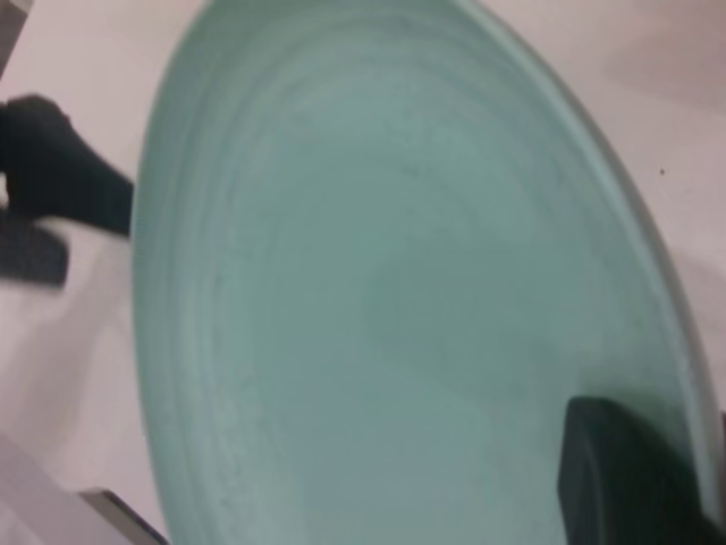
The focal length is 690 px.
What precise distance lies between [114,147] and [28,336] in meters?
0.185

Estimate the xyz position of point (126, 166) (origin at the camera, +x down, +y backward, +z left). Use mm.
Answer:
(-96, -598, 198)

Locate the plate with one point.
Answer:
(387,295)

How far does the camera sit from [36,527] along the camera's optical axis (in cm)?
53.4

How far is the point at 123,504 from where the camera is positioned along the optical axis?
486 millimetres

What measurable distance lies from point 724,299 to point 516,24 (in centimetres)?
19.7

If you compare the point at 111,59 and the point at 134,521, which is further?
the point at 111,59

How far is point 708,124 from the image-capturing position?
0.321 meters

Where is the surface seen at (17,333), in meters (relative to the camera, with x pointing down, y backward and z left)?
(0.050, -0.631, 0.307)

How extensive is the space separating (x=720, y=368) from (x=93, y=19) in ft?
2.169

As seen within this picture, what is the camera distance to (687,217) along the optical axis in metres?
0.316

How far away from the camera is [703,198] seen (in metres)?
0.314

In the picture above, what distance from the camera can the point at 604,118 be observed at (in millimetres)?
352

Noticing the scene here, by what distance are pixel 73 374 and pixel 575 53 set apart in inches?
17.42

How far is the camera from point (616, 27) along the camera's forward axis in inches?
14.25

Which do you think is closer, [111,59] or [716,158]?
[716,158]

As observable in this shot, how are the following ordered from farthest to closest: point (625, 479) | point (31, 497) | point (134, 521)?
point (31, 497) → point (134, 521) → point (625, 479)

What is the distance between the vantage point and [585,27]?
0.373 metres
